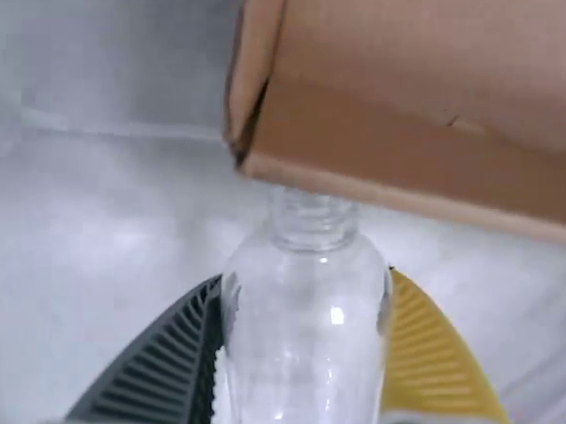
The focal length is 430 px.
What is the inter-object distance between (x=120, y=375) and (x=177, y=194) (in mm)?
60

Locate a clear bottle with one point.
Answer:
(307,373)

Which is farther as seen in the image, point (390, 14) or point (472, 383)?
point (390, 14)

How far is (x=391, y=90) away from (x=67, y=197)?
10.1 centimetres

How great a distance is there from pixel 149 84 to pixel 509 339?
0.148m

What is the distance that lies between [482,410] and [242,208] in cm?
8.4

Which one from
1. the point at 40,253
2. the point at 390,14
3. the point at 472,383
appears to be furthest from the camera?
the point at 40,253

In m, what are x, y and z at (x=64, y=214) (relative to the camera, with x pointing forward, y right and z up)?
(0.137, -0.069, -0.001)

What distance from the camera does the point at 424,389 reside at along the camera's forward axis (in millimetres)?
85

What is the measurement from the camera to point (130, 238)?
141 millimetres

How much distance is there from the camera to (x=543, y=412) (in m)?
0.172

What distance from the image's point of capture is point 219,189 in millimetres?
133

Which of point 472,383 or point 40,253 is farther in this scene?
point 40,253

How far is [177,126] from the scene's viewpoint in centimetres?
12.5

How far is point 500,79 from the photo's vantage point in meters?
0.116

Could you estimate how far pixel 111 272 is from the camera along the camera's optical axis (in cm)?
14.6

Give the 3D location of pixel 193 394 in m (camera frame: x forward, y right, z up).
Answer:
(0.086, -0.018, -0.036)

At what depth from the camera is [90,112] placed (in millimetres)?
124
